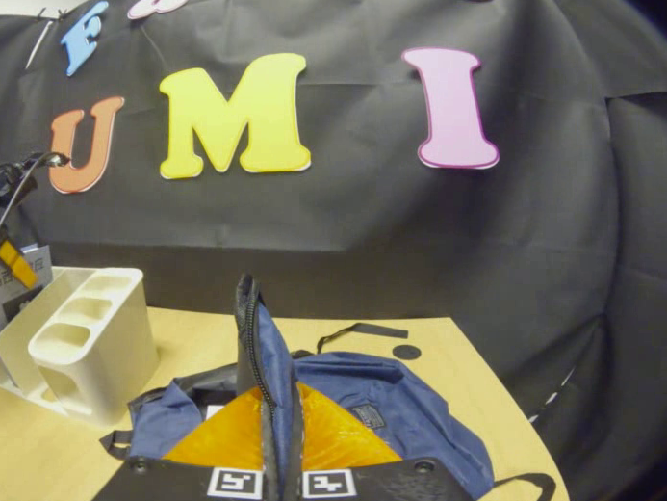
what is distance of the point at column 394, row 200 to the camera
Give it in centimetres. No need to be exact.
60 cm
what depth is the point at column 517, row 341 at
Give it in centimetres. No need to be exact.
64 cm
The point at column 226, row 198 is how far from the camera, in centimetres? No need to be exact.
64 cm
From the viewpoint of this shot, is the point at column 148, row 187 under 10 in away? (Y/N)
N
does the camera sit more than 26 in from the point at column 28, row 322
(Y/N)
N
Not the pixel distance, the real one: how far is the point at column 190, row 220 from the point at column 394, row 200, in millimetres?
441 mm
